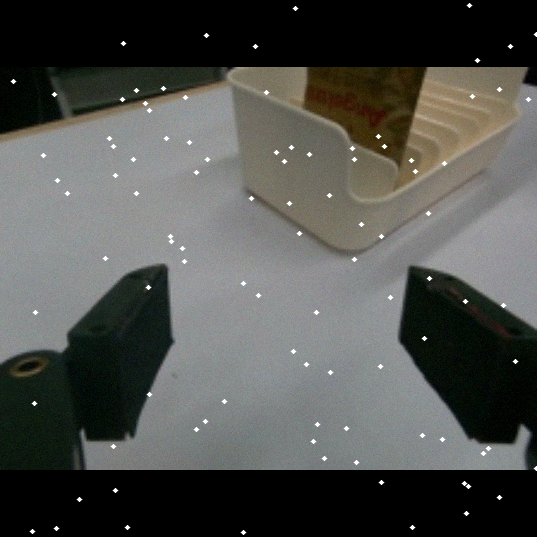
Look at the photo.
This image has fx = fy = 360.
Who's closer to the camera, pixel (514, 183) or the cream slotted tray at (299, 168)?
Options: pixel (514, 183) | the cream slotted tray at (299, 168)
the cream slotted tray at (299, 168)
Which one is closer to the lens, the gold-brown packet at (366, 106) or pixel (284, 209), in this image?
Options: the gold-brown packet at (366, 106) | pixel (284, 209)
the gold-brown packet at (366, 106)
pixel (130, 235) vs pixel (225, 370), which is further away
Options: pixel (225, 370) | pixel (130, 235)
pixel (130, 235)
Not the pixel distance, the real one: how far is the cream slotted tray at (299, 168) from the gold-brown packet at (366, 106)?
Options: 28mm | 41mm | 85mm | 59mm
59mm
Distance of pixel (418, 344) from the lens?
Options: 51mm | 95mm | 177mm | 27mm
95mm
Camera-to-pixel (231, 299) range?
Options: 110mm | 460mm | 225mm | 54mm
225mm
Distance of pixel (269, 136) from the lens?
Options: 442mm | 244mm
244mm
